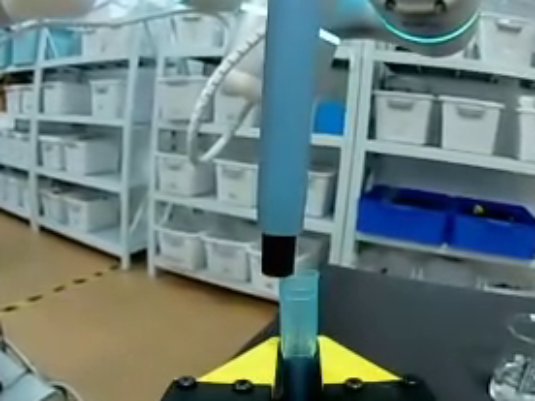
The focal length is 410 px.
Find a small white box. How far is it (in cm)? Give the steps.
Location: (402, 113)
Opposite edges: (376, 115), (428, 120)
Size in the image = √((428 - 376)² + (120 - 115)²) = 52 px
True size ≈ 24.3 cm
Distance from the camera = focal length · true size / size in the image = 410 · 24.3 / 52 = 191.6 cm
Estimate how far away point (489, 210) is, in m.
1.968
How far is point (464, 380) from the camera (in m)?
0.383
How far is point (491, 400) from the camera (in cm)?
34.3
